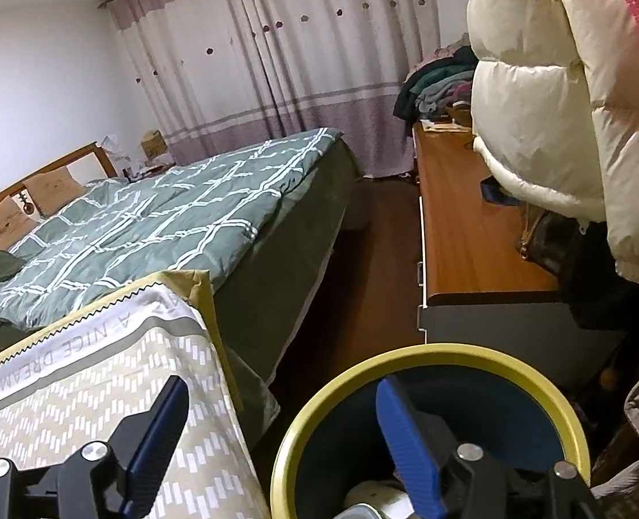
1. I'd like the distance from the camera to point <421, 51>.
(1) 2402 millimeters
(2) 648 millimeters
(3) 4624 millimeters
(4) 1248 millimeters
1
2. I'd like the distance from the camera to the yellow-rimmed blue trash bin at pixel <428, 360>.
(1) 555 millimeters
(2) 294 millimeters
2
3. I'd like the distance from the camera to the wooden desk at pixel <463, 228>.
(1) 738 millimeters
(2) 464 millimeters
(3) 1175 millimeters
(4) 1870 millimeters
1
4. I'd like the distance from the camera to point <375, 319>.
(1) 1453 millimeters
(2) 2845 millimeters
1
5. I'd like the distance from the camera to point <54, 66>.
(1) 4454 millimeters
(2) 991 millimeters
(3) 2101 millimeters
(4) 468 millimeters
3
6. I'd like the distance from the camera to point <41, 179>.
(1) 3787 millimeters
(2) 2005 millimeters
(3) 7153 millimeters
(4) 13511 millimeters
2
